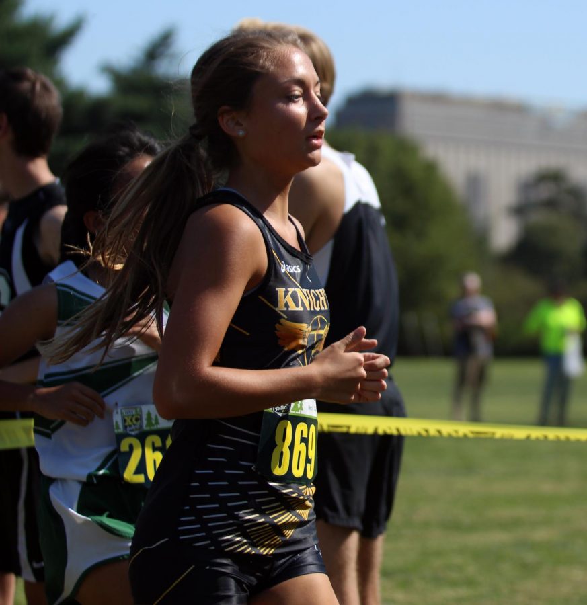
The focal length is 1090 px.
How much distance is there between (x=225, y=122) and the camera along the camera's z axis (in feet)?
8.55

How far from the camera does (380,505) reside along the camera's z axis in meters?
3.72

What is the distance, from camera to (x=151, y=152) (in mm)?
3418

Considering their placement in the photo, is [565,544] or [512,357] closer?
[565,544]

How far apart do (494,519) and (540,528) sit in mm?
445

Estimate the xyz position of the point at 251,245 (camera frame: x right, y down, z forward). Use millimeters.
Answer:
(-93, -128, 2410)

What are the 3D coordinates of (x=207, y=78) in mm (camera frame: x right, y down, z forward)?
(-209, -542, 2631)

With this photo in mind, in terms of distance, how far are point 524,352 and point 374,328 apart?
181 feet

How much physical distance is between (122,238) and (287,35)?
667 mm

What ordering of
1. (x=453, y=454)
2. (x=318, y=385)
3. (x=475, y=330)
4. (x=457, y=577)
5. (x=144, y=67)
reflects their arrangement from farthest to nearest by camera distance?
(x=144, y=67) → (x=475, y=330) → (x=453, y=454) → (x=457, y=577) → (x=318, y=385)

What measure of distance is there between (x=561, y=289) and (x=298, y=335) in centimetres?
1681

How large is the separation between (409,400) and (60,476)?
18802mm

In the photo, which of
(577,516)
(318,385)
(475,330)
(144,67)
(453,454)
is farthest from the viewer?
(144,67)

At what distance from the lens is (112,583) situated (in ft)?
9.71

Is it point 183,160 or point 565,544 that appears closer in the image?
point 183,160

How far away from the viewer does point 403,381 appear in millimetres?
29969

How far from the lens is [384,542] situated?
7254 mm

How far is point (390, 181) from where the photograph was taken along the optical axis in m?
74.9

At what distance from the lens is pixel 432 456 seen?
11992 mm

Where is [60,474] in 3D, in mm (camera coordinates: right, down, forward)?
(-668, 495, 3117)

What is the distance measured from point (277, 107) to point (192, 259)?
44 cm

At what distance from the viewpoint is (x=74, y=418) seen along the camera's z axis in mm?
3104

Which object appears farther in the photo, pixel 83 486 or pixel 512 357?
pixel 512 357
